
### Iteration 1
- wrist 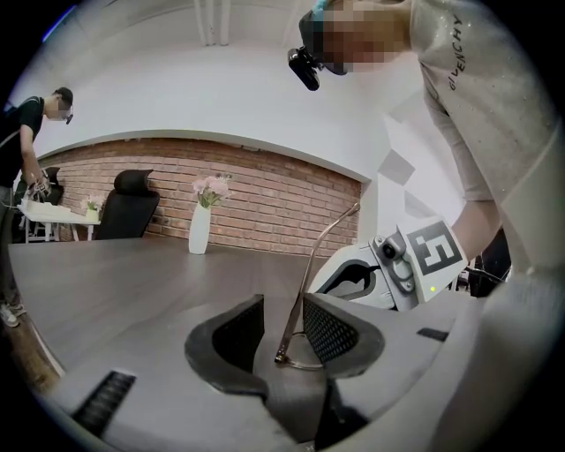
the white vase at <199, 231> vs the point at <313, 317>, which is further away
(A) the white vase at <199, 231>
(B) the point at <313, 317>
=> A

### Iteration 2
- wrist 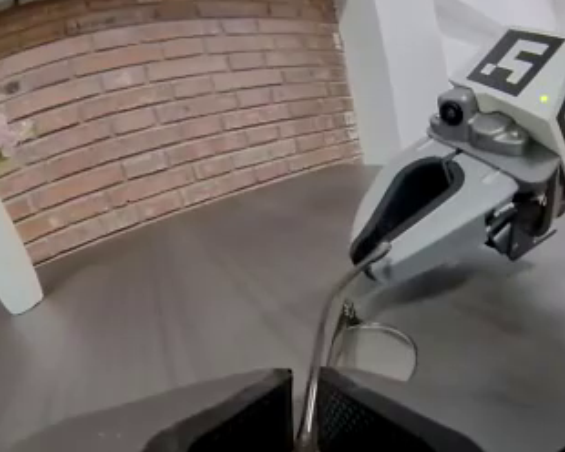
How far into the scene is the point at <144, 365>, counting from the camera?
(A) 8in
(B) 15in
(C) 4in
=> A
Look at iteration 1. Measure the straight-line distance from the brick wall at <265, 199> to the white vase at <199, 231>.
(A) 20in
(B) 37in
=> A
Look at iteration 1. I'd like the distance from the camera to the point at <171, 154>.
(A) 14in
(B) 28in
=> B
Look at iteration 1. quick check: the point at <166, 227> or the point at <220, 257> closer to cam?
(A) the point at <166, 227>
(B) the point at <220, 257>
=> B
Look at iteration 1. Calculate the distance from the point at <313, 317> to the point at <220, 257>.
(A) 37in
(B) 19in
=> B
